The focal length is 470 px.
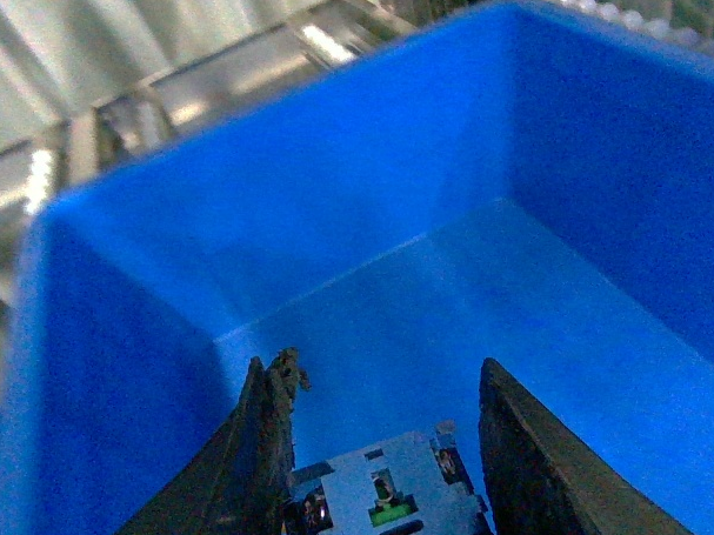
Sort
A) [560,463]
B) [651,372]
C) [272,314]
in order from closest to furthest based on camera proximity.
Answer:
[560,463] < [651,372] < [272,314]

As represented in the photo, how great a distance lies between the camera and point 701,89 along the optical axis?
0.708ft

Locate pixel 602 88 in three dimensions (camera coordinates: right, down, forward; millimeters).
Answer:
(142, -103, 270)

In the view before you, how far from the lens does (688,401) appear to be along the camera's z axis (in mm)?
274

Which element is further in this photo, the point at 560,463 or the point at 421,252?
the point at 421,252

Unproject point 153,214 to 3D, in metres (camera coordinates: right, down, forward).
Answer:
(-0.135, -0.035, 0.307)

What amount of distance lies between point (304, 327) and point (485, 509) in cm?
30.7

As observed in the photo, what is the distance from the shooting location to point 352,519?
0.081 meters

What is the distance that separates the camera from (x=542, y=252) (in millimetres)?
372

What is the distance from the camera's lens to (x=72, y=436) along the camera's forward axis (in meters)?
0.200

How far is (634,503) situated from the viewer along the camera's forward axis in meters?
0.062

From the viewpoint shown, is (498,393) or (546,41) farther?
(546,41)

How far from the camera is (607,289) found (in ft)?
1.099

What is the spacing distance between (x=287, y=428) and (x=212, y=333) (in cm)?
32.3

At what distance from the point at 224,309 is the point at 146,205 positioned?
0.111m

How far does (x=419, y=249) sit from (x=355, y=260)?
0.183 feet

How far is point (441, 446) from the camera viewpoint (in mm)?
89

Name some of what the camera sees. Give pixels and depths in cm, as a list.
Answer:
- blue box [328,168]: 33.6 cm
